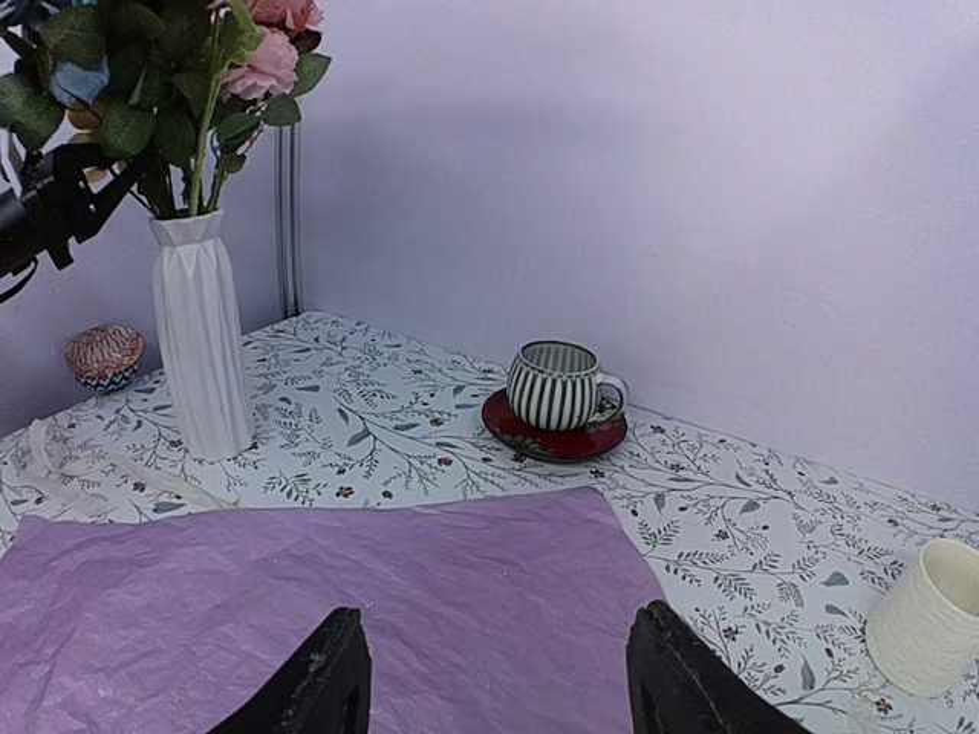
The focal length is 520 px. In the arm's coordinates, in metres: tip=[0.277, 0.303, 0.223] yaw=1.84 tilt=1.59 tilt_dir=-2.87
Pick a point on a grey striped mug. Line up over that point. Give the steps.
Grey striped mug: pixel (556, 381)
Going straight down, the gripper lands: below the picture
Error right in the picture ≈ 0.070 m
Error up in the picture ≈ 0.396 m
Picture right, in the arm's axes = (cos(yaw), sin(yaw)) = (cos(1.84), sin(1.84)) = (-0.266, 0.964)
Picture up, in the arm's axes = (-sin(yaw), cos(yaw)) = (-0.964, -0.266)
Move = error right * picture right + error up * picture up = 0.070 * (-0.266, 0.964) + 0.396 * (-0.964, -0.266) = (-0.400, -0.038) m
Target = tip + move = (0.277, 0.303) + (-0.400, -0.038) = (-0.123, 0.265) m
Length of the move = sqrt((-0.400)^2 + (-0.038)^2) = 0.402 m
Lined up to begin with (within 0.02 m)? 0.402 >= 0.02, so no
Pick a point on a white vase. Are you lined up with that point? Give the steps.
White vase: pixel (199, 321)
Going straight down, the gripper lands: below the picture
Error right in the picture ≈ -0.255 m
Error up in the picture ≈ 0.325 m
Picture right, in the arm's axes = (cos(yaw), sin(yaw)) = (cos(1.84), sin(1.84)) = (-0.266, 0.964)
Picture up, in the arm's axes = (-sin(yaw), cos(yaw)) = (-0.964, -0.266)
Move = error right * picture right + error up * picture up = -0.255 * (-0.266, 0.964) + 0.325 * (-0.964, -0.266) = (-0.245, -0.332) m
Target = tip + move = (0.277, 0.303) + (-0.245, -0.332) = (0.032, -0.029) m
Length of the move = sqrt((-0.245)^2 + (-0.332)^2) = 0.413 m
Lined up (within 0.02 m)? 0.413 >= 0.02, so no
